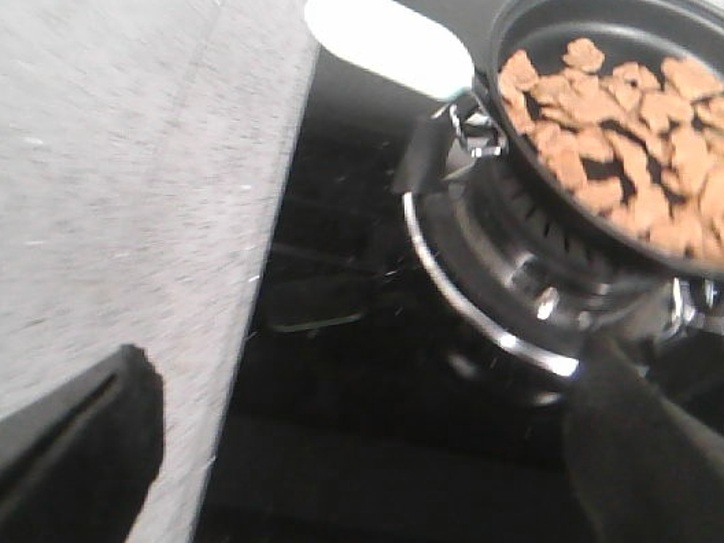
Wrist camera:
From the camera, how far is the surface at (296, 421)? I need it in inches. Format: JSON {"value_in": 10.6}
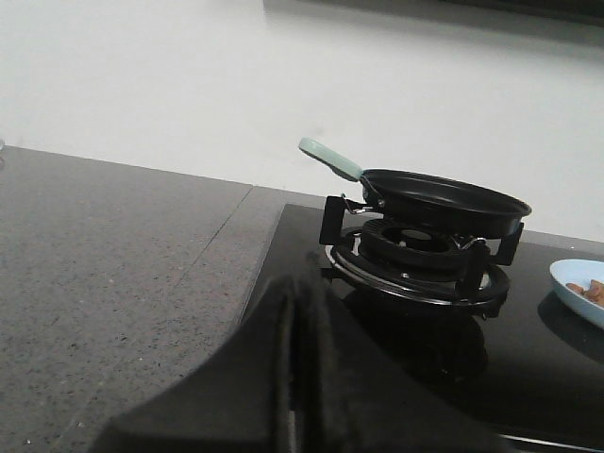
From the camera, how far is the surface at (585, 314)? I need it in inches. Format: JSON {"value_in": 15.8}
